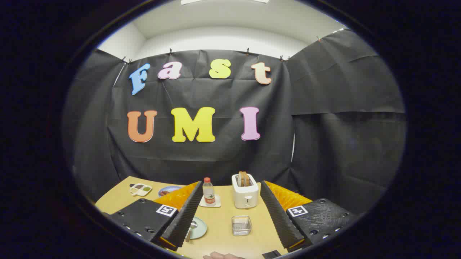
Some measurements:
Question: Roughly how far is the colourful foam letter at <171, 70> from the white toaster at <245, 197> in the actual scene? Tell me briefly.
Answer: Around 1267 mm, point to point.

